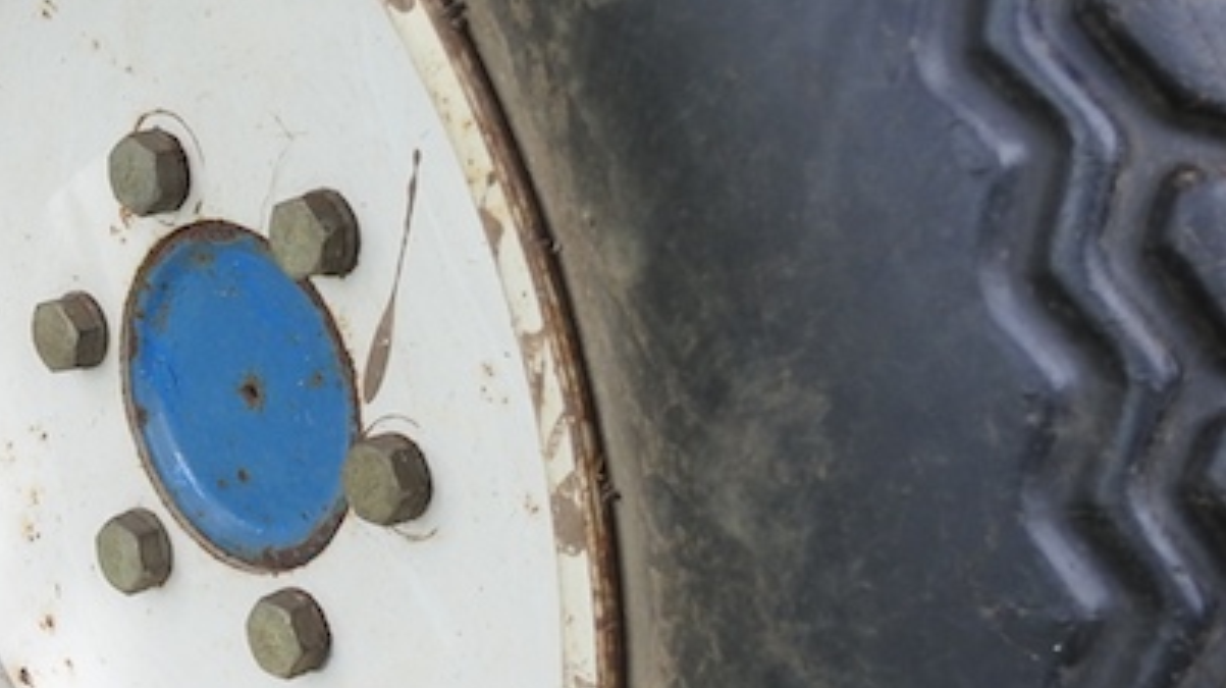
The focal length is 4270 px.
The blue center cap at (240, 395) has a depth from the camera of 1174 millimetres.
